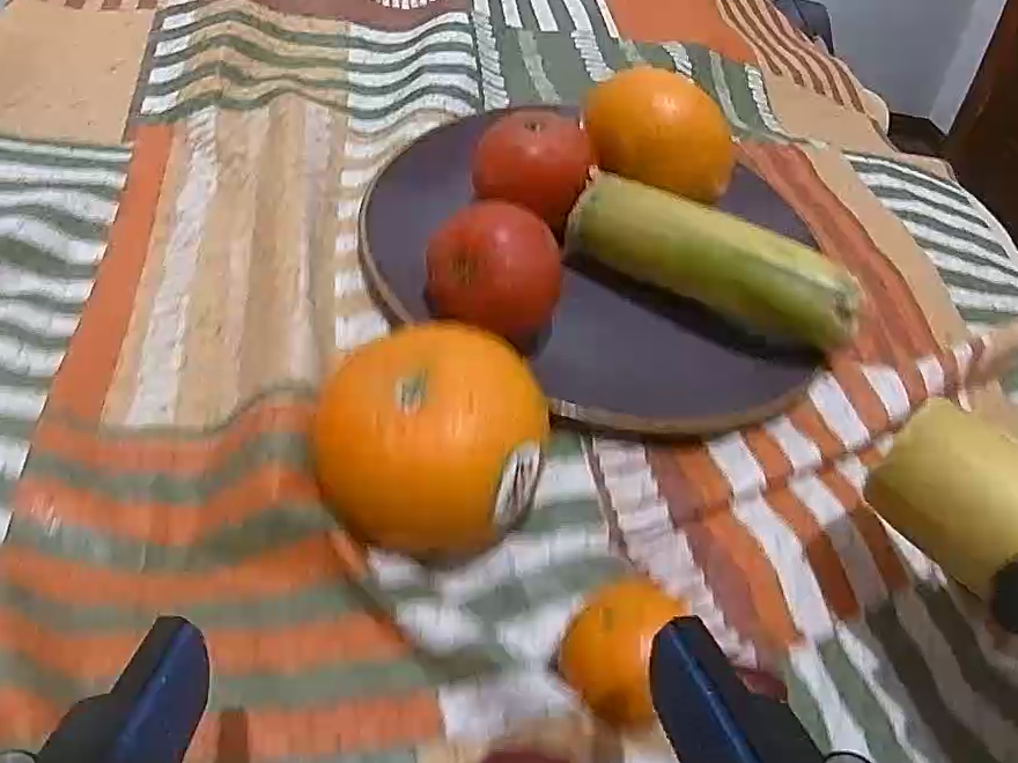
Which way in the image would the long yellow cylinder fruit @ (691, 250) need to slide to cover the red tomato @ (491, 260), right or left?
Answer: left
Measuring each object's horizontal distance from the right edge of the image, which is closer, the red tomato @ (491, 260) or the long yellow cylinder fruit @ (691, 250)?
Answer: the long yellow cylinder fruit
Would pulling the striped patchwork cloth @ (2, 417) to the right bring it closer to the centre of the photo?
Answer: yes
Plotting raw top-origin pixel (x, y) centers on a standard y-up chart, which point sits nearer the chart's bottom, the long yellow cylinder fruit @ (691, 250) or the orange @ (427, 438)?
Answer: the long yellow cylinder fruit
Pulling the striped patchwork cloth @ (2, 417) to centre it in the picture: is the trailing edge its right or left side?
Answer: left
